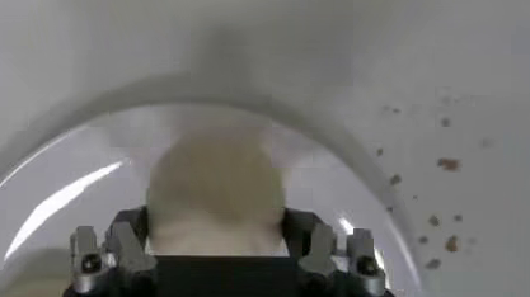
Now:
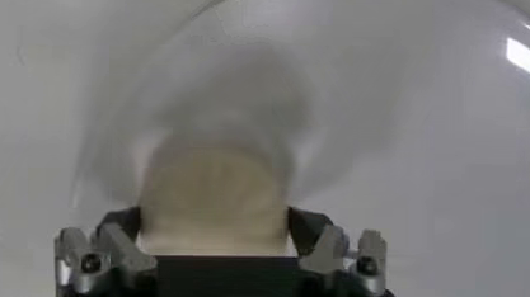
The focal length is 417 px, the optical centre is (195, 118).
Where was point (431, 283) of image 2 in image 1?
out of view
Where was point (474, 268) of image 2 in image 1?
out of view
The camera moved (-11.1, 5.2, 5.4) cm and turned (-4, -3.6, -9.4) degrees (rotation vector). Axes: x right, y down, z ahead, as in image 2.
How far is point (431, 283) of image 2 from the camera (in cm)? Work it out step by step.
Match in image 1: out of view, so can't triangulate
Depth ≈ 24.3 cm
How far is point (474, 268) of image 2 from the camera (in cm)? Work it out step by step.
Match in image 1: out of view, so can't triangulate
Depth ≈ 24.3 cm
